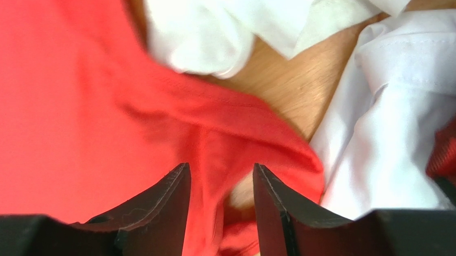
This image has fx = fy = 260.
- fingertip plane to the red fabric at pixel (86,119): 6 cm
- the red fabric at pixel (86,119) sideways correction: left: 10 cm
